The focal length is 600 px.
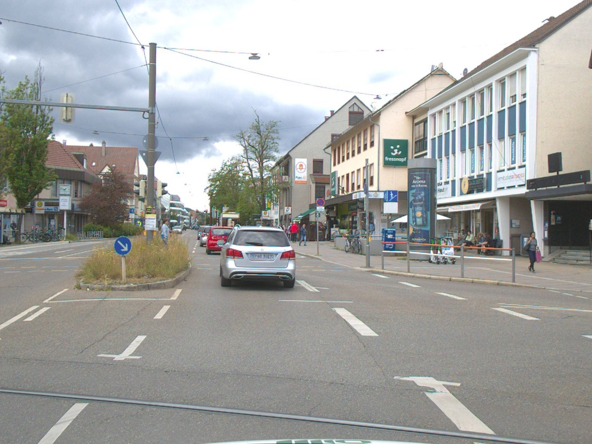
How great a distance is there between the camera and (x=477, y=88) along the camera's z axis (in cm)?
3564

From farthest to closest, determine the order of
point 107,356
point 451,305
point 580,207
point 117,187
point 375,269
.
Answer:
point 117,187
point 580,207
point 375,269
point 451,305
point 107,356

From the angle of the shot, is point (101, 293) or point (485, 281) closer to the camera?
point (101, 293)

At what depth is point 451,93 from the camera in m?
39.4

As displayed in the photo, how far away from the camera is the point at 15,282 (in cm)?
1484

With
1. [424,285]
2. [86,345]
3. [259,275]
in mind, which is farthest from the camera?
[424,285]

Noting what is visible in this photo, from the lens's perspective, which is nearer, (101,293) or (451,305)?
(451,305)

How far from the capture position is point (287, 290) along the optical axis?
13540 mm

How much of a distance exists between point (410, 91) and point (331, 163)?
61.2 feet

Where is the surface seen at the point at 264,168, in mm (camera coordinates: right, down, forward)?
(-3894, -6217, 73537)

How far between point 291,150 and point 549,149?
47345mm

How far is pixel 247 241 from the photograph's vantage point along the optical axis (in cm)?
1358

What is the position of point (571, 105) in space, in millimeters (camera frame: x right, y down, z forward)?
(13862, -5586, 30096)

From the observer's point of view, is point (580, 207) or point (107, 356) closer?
point (107, 356)

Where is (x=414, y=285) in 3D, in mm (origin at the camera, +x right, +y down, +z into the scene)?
(3113, 1593, 15731)

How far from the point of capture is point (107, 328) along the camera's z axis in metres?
8.40

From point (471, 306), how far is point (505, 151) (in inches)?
922

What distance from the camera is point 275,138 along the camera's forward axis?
73.7 m

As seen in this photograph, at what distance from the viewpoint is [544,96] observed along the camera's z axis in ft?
98.1

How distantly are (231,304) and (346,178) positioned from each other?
4704 centimetres

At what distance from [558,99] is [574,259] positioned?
803 cm

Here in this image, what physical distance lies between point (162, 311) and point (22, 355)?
134 inches

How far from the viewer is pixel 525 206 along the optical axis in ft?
110
